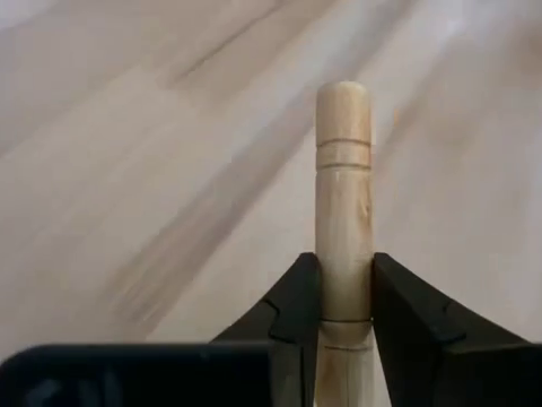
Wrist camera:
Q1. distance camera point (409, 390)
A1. Maybe 6.9 cm.

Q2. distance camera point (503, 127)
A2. Maybe 27.4 cm.

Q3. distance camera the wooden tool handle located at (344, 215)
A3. Maybe 10.3 cm.

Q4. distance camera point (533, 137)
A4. Maybe 28.3 cm.

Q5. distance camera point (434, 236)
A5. Maybe 21.6 cm.

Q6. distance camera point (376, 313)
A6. Maybe 8.8 cm.

